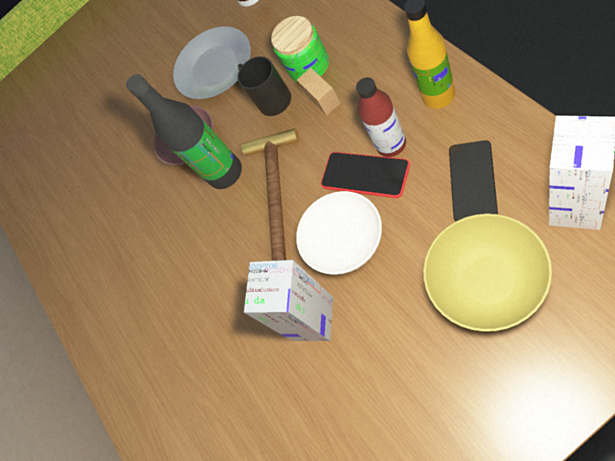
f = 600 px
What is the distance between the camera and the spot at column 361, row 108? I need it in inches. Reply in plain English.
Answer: The camera is 37.8 in from the spot at column 361, row 108.
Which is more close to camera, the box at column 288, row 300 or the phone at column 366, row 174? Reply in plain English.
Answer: The closer one is the box.
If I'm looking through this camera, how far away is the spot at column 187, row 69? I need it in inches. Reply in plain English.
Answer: Close to 51.8 in.
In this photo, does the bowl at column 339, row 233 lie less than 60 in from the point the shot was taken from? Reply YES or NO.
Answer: YES
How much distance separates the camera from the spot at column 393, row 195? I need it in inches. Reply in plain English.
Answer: Around 40.6 in.
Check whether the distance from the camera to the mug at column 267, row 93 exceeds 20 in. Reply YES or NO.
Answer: YES
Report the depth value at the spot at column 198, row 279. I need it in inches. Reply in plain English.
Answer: Depth: 43.8 in.
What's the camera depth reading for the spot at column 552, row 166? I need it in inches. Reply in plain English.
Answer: About 30.0 in from the camera.
